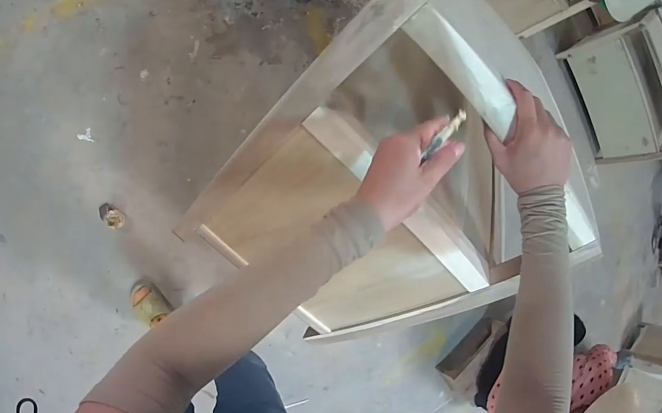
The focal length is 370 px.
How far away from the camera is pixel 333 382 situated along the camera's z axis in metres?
1.355

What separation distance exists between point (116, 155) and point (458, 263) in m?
1.098

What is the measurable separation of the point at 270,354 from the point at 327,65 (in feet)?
3.820

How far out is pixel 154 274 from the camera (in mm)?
1114

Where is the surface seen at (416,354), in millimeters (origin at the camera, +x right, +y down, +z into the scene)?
(383, 644, 1474)

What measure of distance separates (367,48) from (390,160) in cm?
14.1

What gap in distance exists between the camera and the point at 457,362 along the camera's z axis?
1.678 metres

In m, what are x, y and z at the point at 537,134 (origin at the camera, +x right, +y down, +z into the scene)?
(0.215, -0.070, 0.329)

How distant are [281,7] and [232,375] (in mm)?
1295

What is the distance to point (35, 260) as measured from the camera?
995 mm

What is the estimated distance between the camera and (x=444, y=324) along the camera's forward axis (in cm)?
150.1

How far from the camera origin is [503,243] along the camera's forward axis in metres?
0.613

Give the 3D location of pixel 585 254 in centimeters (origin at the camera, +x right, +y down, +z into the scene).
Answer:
(35.9, 7.1, 41.8)

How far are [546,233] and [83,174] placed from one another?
4.237 ft

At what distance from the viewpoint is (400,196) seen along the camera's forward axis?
0.308 m

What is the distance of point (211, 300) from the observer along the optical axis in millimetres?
250

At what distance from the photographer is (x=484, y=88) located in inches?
13.76
